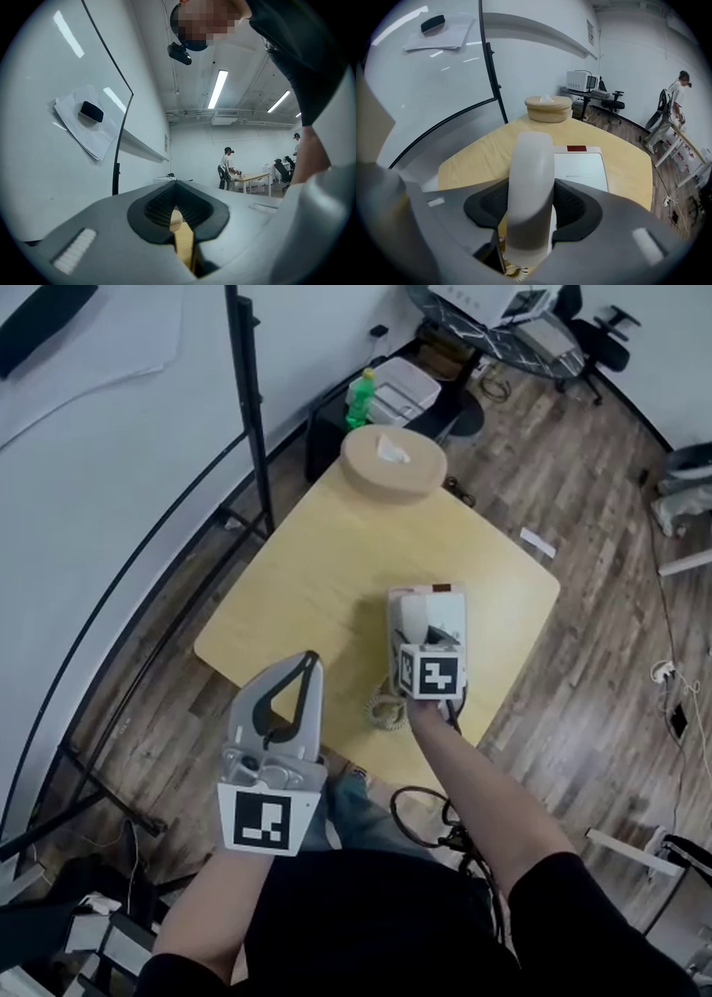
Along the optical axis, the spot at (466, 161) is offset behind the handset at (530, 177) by 17.5 cm.
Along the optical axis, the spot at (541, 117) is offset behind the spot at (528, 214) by 28.8 cm.
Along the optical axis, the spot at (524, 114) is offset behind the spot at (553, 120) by 62.3 cm.
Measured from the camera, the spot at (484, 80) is 34.9 cm away.
